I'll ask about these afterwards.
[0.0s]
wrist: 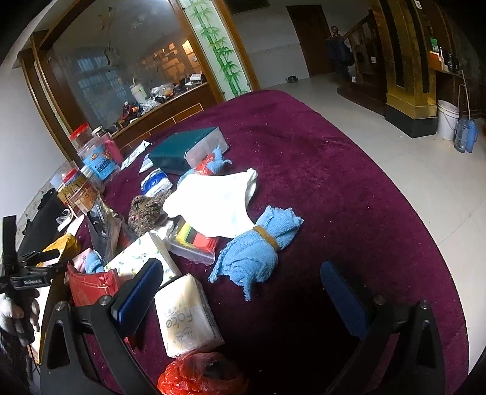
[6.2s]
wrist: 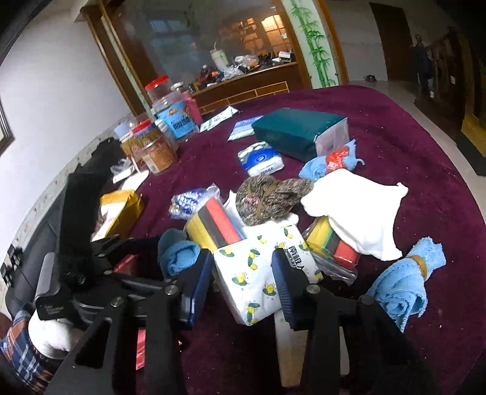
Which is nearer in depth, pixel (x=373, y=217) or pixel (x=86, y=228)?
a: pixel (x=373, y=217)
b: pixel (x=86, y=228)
b: pixel (x=86, y=228)
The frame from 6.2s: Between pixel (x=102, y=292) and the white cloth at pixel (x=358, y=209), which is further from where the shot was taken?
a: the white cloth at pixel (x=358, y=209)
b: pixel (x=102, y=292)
a: the white cloth at pixel (x=358, y=209)
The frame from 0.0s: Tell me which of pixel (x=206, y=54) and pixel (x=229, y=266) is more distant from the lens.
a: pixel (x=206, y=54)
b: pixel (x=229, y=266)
a: pixel (x=206, y=54)
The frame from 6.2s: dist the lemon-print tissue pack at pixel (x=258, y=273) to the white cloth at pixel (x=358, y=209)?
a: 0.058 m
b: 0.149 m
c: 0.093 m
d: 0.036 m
c: 0.093 m
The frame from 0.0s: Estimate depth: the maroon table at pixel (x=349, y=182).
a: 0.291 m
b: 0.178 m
b: 0.178 m
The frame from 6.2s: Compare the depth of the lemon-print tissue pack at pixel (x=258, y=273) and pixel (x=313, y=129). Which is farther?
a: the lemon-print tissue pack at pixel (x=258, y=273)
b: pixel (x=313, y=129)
b: pixel (x=313, y=129)
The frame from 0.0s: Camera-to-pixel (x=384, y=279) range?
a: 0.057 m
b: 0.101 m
b: 0.101 m
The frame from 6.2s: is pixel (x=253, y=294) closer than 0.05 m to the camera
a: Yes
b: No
b: No
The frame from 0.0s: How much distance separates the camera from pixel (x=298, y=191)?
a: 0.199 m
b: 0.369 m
a: 0.199 m
